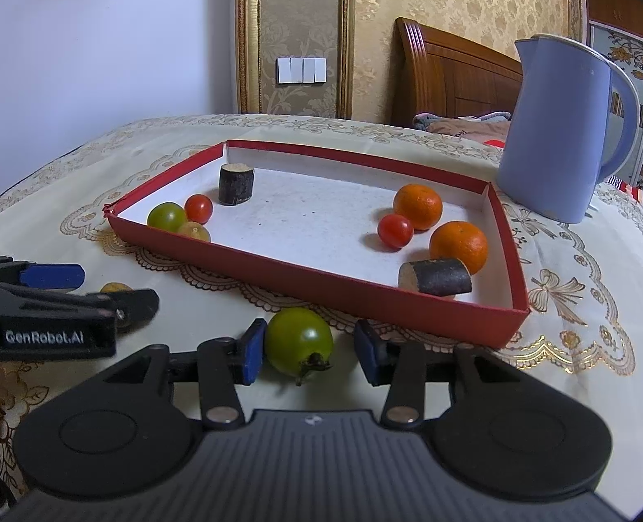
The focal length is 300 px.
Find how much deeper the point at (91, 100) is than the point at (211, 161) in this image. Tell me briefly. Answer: The point at (91, 100) is 31.5 centimetres farther back.
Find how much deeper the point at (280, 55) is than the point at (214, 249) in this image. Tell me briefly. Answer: The point at (280, 55) is 62.7 centimetres farther back.
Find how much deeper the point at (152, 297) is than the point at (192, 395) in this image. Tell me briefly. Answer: The point at (152, 297) is 3.9 centimetres farther back.
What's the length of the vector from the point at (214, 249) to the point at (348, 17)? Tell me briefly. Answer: They're about 104.2 centimetres apart.
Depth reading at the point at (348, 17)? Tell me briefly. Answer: Its depth is about 80.1 centimetres.
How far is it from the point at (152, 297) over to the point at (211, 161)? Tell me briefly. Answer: The distance is about 22.3 centimetres.
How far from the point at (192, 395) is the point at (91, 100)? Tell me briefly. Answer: Best guess: 100.2 centimetres.
